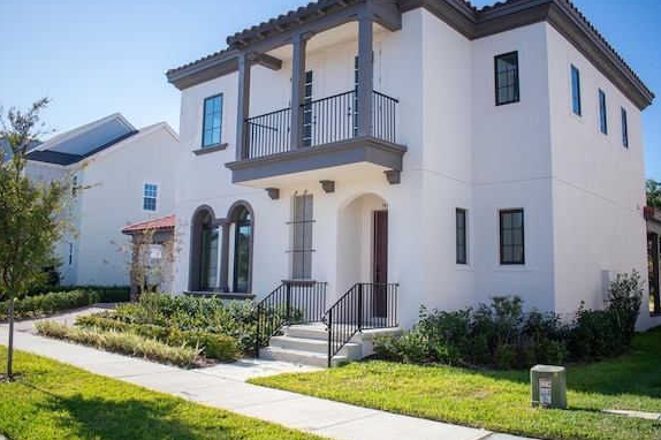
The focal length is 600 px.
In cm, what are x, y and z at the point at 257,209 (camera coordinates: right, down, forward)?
(-192, -29, 1567)

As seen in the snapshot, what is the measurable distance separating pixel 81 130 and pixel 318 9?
72.5 ft

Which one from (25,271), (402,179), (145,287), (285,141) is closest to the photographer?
(25,271)

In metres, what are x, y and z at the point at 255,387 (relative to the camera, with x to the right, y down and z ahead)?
(-1.14, 2.52, 9.02)

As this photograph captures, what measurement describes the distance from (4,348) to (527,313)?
10.9 meters

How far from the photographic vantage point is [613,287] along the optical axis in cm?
1480

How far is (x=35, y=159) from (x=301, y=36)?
64.2 feet

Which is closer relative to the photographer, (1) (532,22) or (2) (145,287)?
(1) (532,22)

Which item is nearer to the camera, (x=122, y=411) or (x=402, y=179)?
(x=122, y=411)

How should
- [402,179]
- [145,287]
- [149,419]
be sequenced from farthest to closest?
[145,287] > [402,179] > [149,419]

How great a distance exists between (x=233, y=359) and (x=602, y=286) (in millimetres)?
9325

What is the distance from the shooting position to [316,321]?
13761 millimetres

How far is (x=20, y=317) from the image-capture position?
19.2 metres

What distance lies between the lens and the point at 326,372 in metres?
10.0

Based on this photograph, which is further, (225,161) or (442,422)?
(225,161)

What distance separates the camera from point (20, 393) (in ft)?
27.0

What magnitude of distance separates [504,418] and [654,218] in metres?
15.0

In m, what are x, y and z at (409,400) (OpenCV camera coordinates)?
(1.03, 2.36, 7.87)

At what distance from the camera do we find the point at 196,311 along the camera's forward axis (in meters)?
14.8

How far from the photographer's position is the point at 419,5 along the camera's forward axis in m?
12.7

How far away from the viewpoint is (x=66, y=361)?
11.0 metres

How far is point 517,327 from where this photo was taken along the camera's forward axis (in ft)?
40.2

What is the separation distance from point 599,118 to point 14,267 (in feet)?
46.2
